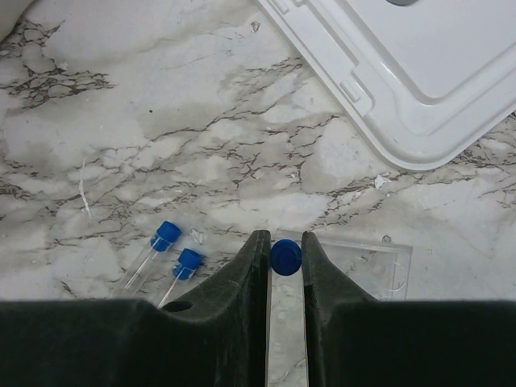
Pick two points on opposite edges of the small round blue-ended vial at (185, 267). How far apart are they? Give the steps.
Real span ~ 1.9 cm
Endpoints: (180, 279), (194, 251)
Span in pixels = sqrt((194 - 180)**2 + (279 - 251)**2) = 31 px
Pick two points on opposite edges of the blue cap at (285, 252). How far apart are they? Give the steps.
Real span ~ 1.3 cm
Endpoints: (285, 239), (285, 275)
Span in pixels = 275 - 239 = 36 px
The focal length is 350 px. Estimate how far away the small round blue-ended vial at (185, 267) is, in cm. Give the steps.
Depth = focal length * real span / span in pixels = 350 * 1.9 / 31 = 21.5 cm
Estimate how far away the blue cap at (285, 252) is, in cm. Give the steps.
Depth = focal length * real span / span in pixels = 350 * 1.3 / 36 = 12.6 cm
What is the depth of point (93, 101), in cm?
23.1
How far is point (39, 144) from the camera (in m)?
0.23
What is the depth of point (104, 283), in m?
0.22
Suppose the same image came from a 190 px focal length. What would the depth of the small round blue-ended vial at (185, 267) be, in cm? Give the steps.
Depth = focal length * real span / span in pixels = 190 * 1.9 / 31 = 11.6 cm
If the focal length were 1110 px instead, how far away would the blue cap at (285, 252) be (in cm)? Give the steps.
Depth = focal length * real span / span in pixels = 1110 * 1.3 / 36 = 40.1 cm
